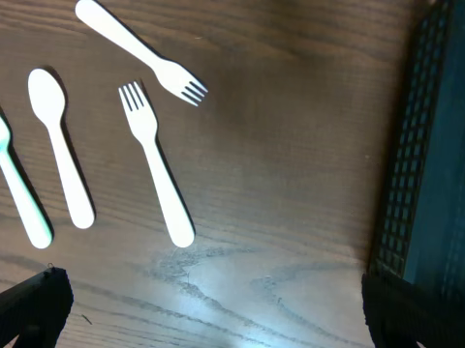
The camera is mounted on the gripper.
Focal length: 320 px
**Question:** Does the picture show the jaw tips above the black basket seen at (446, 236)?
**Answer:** No.

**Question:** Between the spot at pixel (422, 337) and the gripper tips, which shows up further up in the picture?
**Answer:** The gripper tips.

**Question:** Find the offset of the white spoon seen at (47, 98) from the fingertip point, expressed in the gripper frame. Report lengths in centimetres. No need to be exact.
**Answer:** Left: 16 cm, up: 0 cm and forward: 24 cm.

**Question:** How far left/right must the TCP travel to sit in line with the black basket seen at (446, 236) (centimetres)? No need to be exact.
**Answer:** Right: 21 cm.

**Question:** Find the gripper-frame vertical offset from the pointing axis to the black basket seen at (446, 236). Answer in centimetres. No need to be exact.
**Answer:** Down: 10 cm.

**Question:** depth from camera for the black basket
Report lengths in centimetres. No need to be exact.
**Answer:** 28 cm.

